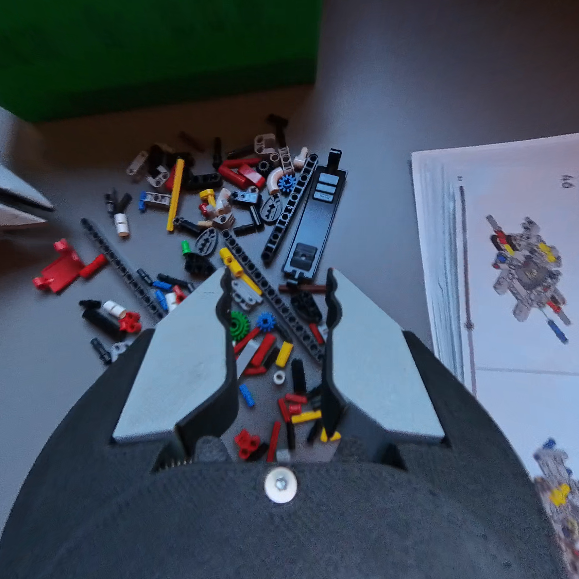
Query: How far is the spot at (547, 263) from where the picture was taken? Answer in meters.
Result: Approximately 0.180 m.
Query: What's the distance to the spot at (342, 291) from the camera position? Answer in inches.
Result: It's 4.5 in away.
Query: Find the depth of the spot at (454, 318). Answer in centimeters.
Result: Roughly 18.0 cm from the viewpoint.
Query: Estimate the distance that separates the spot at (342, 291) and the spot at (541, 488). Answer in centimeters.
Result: Just about 16.5 cm.
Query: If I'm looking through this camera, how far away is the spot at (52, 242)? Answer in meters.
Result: The spot at (52, 242) sits about 0.227 m away.
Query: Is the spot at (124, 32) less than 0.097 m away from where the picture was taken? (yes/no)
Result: no
